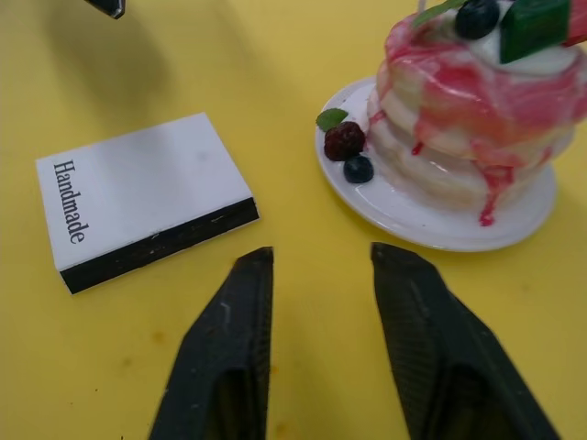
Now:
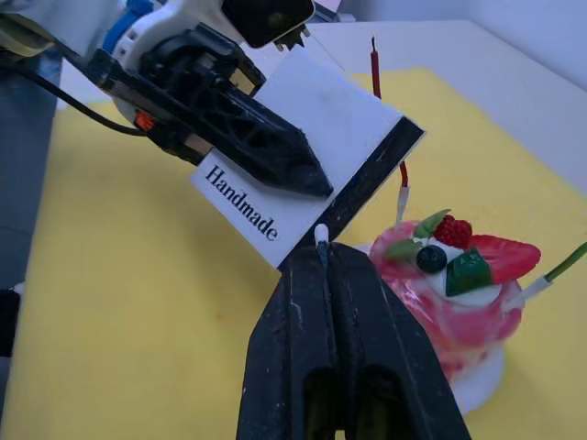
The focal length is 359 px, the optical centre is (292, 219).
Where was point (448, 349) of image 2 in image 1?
[501, 143]
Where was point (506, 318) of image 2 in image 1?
[584, 92]
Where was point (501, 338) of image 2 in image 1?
[576, 119]
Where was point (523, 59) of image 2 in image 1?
out of view
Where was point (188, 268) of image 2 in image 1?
[153, 113]
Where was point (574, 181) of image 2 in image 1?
out of view
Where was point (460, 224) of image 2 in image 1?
out of view
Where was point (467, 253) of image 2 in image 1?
[529, 3]
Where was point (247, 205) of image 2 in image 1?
out of view
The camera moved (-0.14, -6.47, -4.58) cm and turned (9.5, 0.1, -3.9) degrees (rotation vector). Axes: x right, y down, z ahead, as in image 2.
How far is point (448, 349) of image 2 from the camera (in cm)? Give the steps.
Match in image 1: (501, 143)
Lens distortion: small
Corrected for the turn = (501, 143) rotated by (-9.5, -0.1, 3.9) degrees = (499, 218)
Shift in y = 218 − 349 = -131 px
Pixels from centre = 218 − 219 = -1 px
Depth = (focal length × move down − pixels from centre × move ahead) / shift = (359 × (-6.47) − (-1) × (-4.58)) / (-131) = (-2322.73 − 4.58) / (-131) = -2327.31 / (-131) = 17.8 cm
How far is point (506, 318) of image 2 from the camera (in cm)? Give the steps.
Match in image 1: (584, 92)
Lens distortion: too large to triangulate
Depth ≈ 17.1 cm
